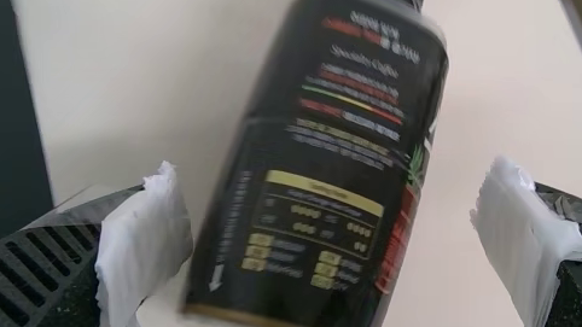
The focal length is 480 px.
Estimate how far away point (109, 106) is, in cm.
18.7
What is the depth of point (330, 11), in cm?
14.4
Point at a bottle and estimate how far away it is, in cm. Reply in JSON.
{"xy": [322, 169], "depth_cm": 12.6}
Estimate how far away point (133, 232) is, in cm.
8.9
